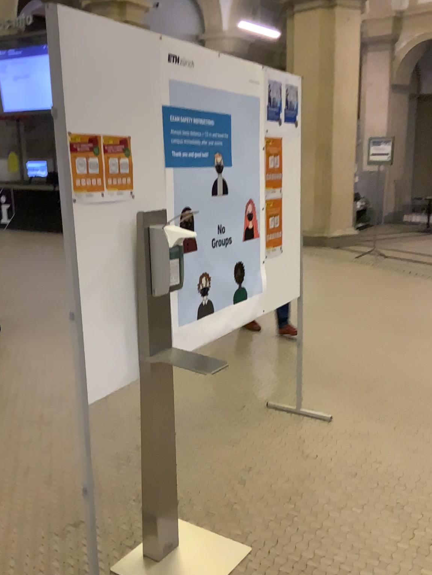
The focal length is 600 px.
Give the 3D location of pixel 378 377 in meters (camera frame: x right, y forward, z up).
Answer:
(1.14, 4.17, -0.63)

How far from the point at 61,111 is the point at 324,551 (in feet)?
6.10

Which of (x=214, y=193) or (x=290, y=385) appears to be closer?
(x=214, y=193)

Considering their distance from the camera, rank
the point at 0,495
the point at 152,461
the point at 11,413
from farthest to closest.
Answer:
1. the point at 11,413
2. the point at 0,495
3. the point at 152,461

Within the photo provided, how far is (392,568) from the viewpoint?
2209 mm

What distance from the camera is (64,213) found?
1808 millimetres

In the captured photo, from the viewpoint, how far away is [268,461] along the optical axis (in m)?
3.04

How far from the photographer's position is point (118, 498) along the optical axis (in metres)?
2.72

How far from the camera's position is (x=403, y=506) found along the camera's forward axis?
8.54 feet

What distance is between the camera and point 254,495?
2733 millimetres

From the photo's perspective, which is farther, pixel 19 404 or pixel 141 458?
pixel 19 404

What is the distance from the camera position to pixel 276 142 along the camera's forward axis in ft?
9.98

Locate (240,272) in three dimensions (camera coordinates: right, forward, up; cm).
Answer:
(11, 283, 7)

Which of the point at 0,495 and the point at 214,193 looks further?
the point at 0,495

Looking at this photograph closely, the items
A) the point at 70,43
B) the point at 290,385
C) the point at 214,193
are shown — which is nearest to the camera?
the point at 70,43

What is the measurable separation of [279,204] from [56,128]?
159 centimetres

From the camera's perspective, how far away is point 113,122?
1954 millimetres

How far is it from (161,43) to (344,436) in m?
2.24

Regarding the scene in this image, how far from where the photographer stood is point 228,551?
91.9 inches

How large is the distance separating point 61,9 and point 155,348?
1.11 meters

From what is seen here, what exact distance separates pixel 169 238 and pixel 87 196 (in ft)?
1.06

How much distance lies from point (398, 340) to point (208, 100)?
3159mm

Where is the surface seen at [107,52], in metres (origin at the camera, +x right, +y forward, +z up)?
(-0.34, 1.90, 0.74)
